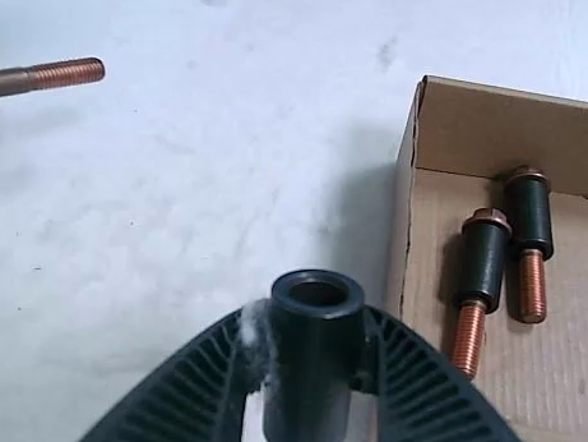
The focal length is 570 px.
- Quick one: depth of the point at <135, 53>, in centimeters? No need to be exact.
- 34 cm
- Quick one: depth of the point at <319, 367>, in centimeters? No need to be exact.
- 12 cm
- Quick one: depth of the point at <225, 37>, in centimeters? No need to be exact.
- 35 cm
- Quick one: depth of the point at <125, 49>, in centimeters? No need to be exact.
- 34 cm
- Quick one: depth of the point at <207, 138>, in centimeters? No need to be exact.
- 30 cm
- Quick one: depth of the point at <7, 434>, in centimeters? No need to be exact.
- 20 cm
